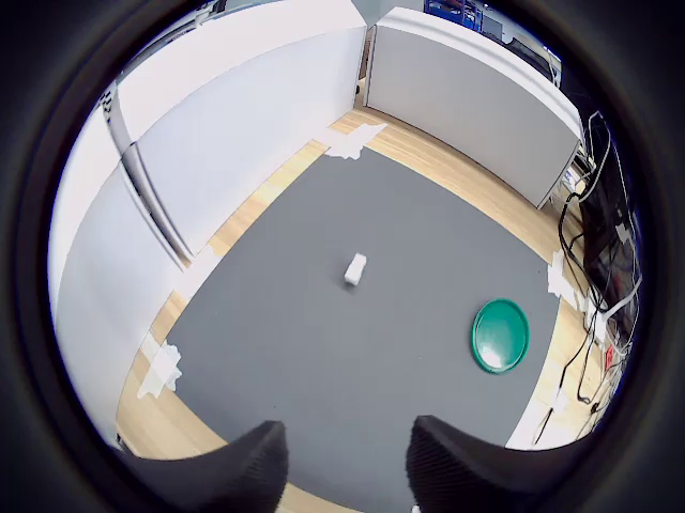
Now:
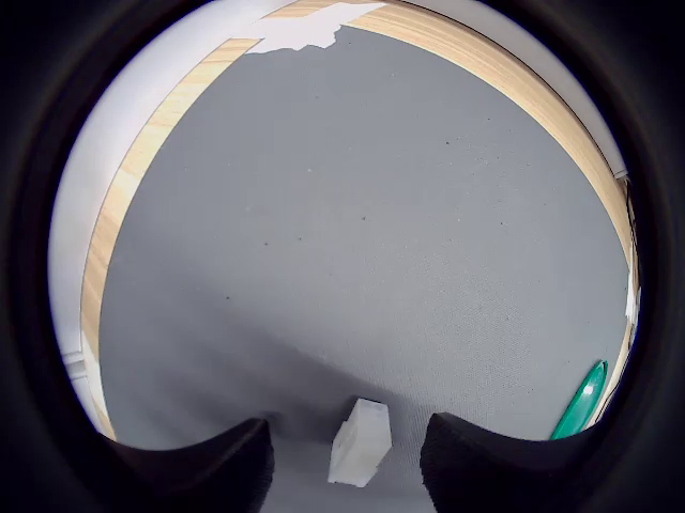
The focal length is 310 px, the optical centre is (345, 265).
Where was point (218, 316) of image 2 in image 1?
[315, 238]
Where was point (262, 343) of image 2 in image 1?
[328, 246]
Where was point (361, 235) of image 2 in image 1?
[361, 222]
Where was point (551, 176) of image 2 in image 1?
[443, 210]
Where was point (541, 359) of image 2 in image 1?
[433, 272]
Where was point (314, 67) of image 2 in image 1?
[351, 170]
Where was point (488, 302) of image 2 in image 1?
[402, 245]
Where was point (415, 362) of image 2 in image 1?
[376, 257]
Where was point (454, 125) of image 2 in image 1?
[397, 194]
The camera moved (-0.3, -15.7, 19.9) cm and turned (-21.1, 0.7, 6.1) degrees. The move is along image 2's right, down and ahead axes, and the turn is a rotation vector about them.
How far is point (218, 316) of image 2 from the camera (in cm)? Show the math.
In image 1: (315, 238)
Lens distortion: too large to triangulate
Estimated depth ≈ 9.2 cm
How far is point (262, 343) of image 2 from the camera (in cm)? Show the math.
In image 1: (328, 246)
Lens distortion: too large to triangulate
Estimated depth ≈ 9.2 cm
